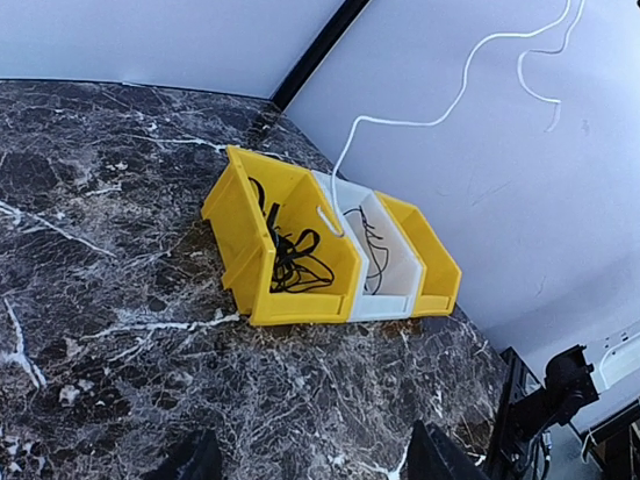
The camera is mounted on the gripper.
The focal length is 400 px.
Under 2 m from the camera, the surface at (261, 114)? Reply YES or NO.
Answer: YES.
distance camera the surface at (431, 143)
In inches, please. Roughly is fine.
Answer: Roughly 29 in.
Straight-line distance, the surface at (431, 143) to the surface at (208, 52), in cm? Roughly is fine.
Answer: Roughly 44 cm.
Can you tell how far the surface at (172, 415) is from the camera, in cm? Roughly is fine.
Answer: Roughly 25 cm.
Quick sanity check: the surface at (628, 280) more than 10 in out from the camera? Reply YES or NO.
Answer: YES.
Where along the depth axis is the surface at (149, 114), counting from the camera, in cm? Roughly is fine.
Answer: Roughly 48 cm.
